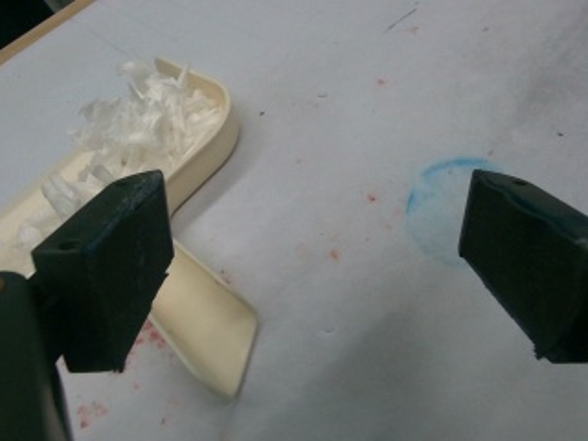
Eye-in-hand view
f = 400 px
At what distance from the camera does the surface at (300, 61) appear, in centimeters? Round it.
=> 23cm
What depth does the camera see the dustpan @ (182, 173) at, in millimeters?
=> 180mm
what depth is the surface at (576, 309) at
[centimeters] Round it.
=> 7cm
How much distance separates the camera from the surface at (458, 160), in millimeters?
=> 163mm
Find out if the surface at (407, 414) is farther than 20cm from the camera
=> Nope
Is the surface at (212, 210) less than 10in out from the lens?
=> Yep
